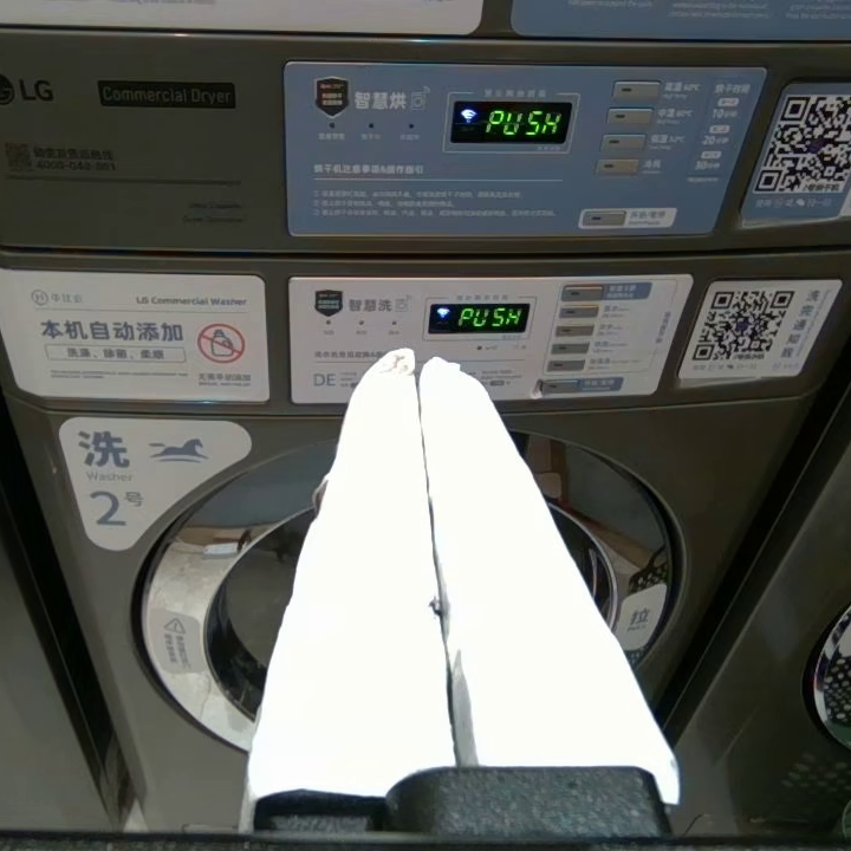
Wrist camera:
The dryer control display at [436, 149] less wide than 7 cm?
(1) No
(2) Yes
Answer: 1
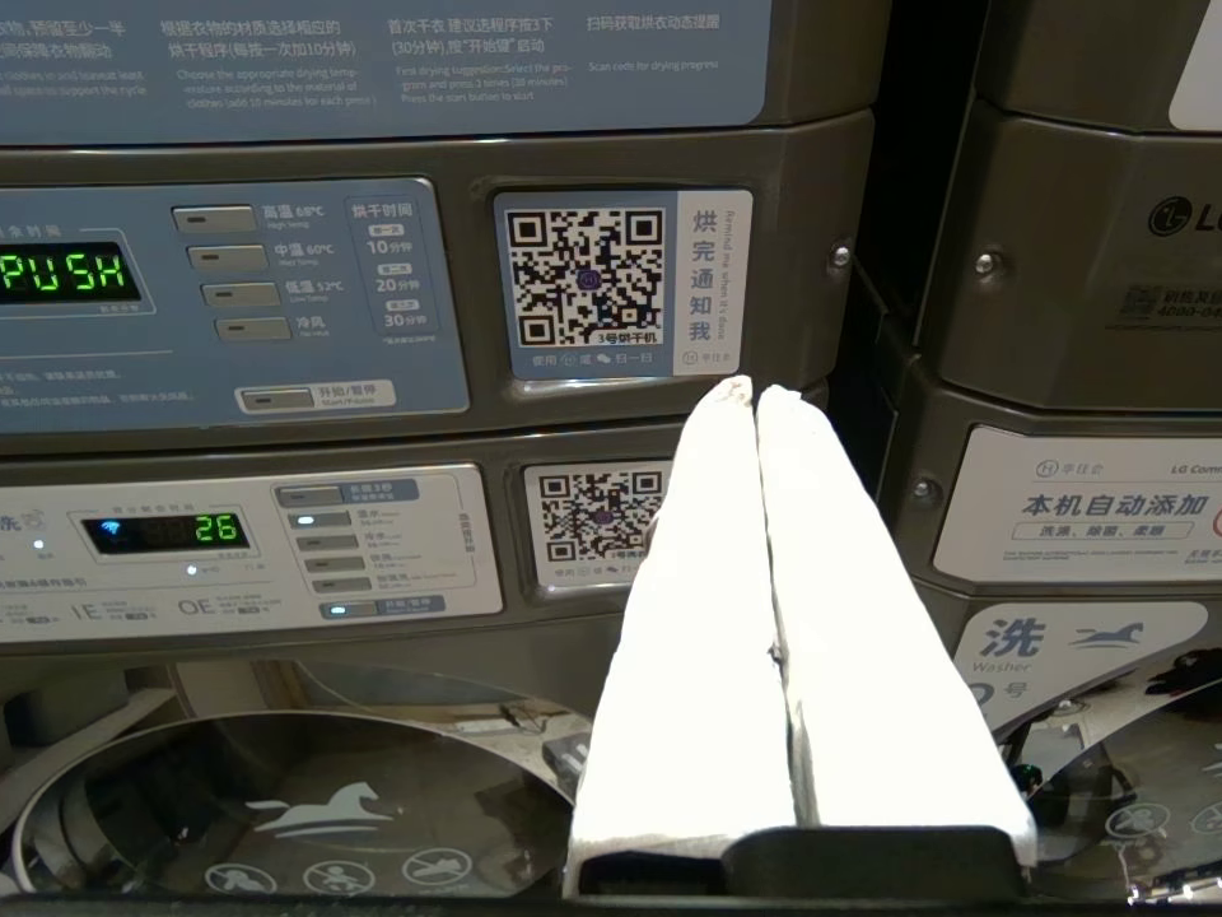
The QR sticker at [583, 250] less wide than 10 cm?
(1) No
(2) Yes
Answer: 2
